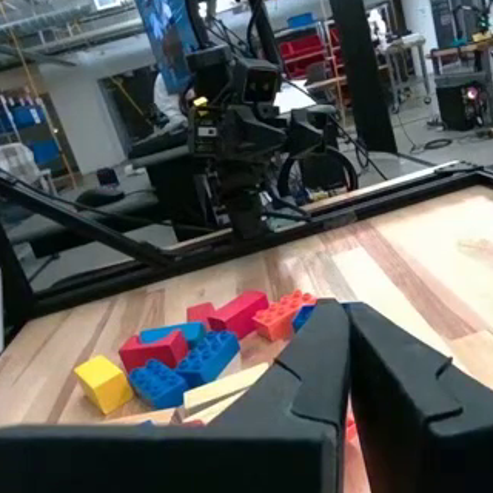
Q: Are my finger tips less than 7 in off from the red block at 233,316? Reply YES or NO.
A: NO
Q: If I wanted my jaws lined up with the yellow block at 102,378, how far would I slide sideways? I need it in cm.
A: left by 19.2 cm
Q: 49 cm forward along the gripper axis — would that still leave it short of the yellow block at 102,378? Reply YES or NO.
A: NO
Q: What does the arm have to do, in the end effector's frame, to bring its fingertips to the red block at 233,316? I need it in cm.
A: left by 8.0 cm, then down by 20.0 cm, then forward by 35.3 cm
